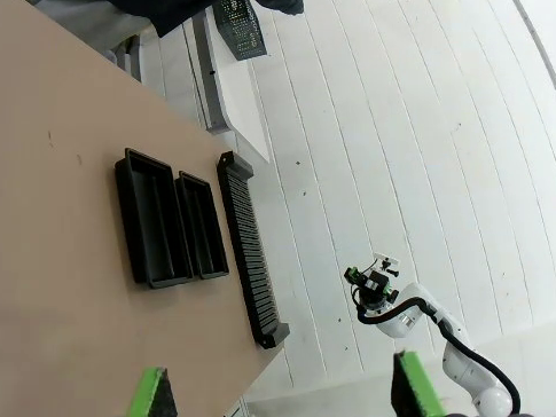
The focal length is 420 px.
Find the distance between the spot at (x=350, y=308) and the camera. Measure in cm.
approximately 202.5 centimeters

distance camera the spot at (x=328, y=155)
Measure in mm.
approximately 2165 millimeters

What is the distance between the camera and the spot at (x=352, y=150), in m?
approximately 2.139 meters

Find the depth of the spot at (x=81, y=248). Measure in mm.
approximately 420 millimeters

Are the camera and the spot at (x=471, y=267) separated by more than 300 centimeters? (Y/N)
N

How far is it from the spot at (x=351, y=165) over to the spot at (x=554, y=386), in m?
approximately 1.614 meters

